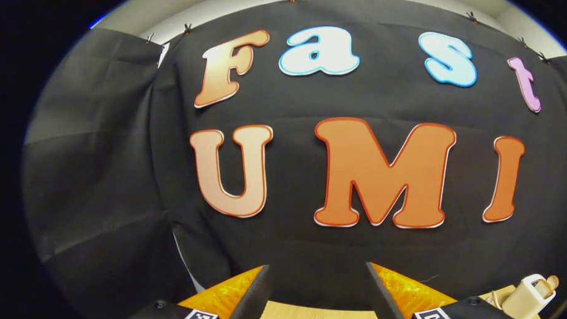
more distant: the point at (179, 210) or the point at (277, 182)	point at (179, 210)
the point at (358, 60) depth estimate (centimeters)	47.9
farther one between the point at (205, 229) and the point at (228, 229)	point at (205, 229)
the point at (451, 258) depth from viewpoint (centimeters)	36.9
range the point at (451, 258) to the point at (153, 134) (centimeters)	125.3
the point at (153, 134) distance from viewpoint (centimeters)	74.8
